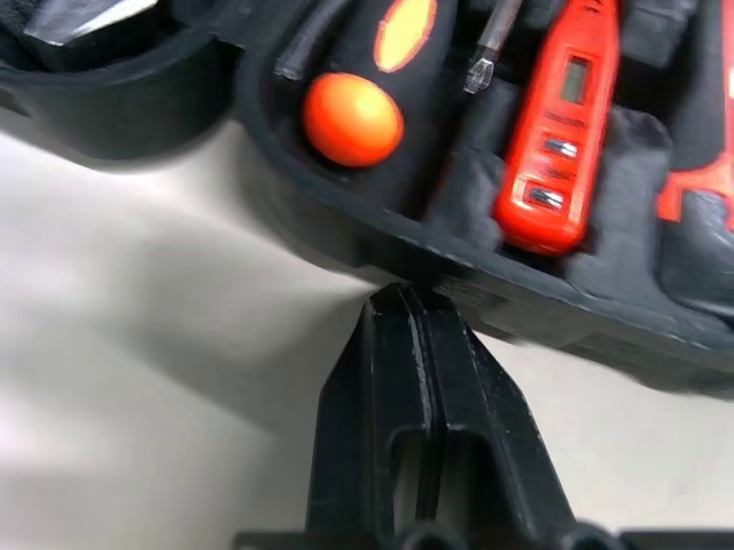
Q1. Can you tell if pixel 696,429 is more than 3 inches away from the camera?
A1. Yes.

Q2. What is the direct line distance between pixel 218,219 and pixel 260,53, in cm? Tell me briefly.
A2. The direct distance between pixel 218,219 and pixel 260,53 works out to 3.7 centimetres.

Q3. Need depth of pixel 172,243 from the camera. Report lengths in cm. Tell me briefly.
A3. The range from the camera to pixel 172,243 is 10.2 centimetres.

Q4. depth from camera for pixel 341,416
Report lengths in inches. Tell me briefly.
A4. From the lens, pixel 341,416 is about 2.5 inches away.

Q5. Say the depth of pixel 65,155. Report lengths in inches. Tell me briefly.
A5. Pixel 65,155 has a depth from the camera of 4.2 inches.

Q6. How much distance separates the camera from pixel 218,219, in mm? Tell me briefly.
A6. Measured from the camera, pixel 218,219 is 105 millimetres away.

